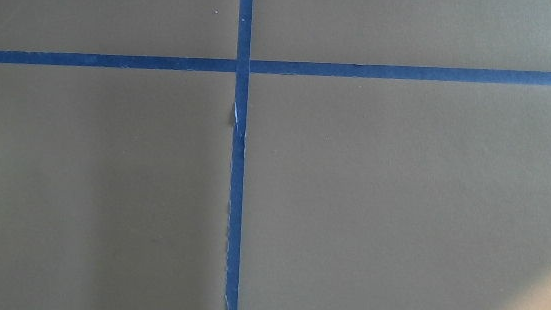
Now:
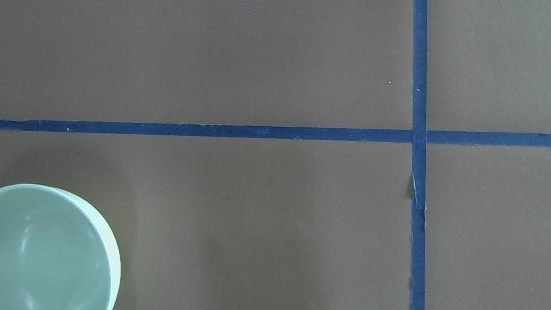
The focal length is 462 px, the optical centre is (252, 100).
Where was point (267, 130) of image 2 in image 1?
[94, 58]
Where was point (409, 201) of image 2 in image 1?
[230, 129]
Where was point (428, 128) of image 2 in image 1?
[251, 58]
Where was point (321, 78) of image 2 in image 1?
[150, 6]
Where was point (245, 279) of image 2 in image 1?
[69, 207]
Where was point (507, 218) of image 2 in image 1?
[321, 145]
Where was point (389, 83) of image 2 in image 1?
[216, 13]
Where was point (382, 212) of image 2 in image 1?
[205, 140]
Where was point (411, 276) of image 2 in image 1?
[230, 201]
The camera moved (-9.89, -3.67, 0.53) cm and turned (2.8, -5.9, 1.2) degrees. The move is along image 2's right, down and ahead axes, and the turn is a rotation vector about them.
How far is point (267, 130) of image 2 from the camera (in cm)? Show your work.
In image 1: (94, 58)
Lens distortion: small
With the camera's turn undone = (94, 58) rotated by (-2.8, 5.9, -1.2) degrees = (145, 84)
Parallax in x = 145 - 267 = -122 px
Pixels from centre = 145 - 252 = -107 px
Depth = (focal length * move right - pixels from centre * move ahead) / parallax = (462 * (-9.89) - (-107) * 0.53) / (-122) = (-4569.18 - (-56.71)) / (-122) = -4512.47 / (-122) = 37.0 cm
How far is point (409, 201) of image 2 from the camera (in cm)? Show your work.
In image 1: (230, 129)
Lens distortion: small
With the camera's turn undone = (230, 129) rotated by (-2.8, 5.9, -1.2) degrees = (278, 152)
Parallax in x = 278 - 409 = -131 px
Pixels from centre = 278 - 252 = 26 px
Depth = (focal length * move right - pixels from centre * move ahead) / parallax = (462 * (-9.89) - 26 * 0.53) / (-131) = (-4569.18 - 13.78) / (-131) = -4582.96 / (-131) = 35.0 cm
